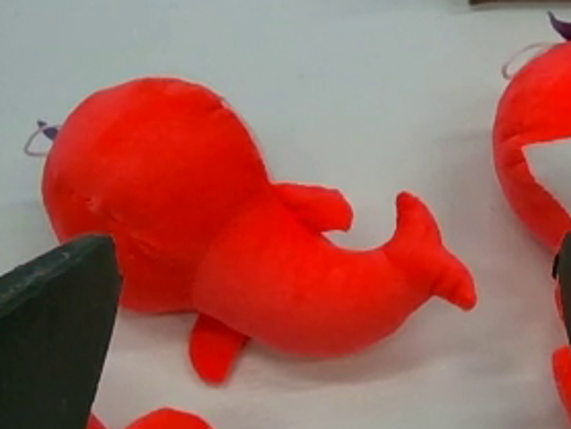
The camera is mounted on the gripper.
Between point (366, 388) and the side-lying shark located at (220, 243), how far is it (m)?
0.11m
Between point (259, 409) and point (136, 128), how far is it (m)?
0.15m
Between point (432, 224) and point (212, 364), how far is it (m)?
0.14m
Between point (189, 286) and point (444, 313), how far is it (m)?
0.13m
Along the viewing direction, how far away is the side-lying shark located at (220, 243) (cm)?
38cm
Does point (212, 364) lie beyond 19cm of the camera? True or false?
true
